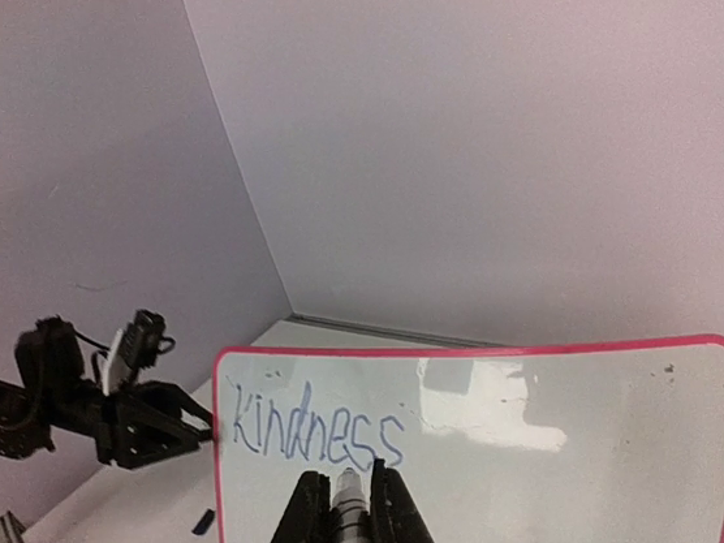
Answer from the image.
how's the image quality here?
Soft and a bit grainy, with glare on the board

Work out how far the point near <352, 524> is from point <638, 461>. Report lengths in millimeters.
259 mm

What's the depth of point <487, 380> in this frame? Report lengths in millimeters.
288 mm

What depth would a depth sensor at the camera report for the point near <352, 524>? Report lengths in millimeters.
71 mm

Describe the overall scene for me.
A whiteboard with a pinkish-red border lies on a light surface, with "kindness" handwritten on it in blue. A black robot gripper reaches in from the left, and the camera's own dark gripper fingers show at the bottom around a pale-tipped object. Plain pale walls fill the background.

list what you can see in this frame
A whiteboard with blue writing, a black robot arm on the left, dark gripper fingers around a pale-tipped object, a small black object on the table, and plain walls.

2000 mm — is point <179, 179> closer than that to the camera? (yes/no)
yes

